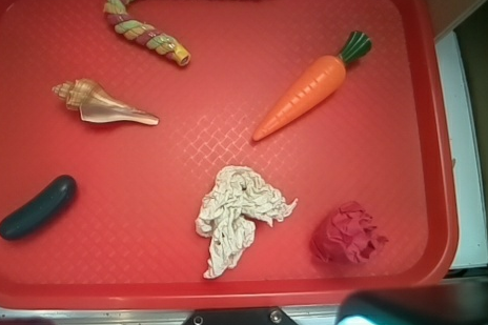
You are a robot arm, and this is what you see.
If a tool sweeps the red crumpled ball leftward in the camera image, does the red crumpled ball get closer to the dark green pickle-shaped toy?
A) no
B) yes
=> B
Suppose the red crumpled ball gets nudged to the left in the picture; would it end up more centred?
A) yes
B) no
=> A
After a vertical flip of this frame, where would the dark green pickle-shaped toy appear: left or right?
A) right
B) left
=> B
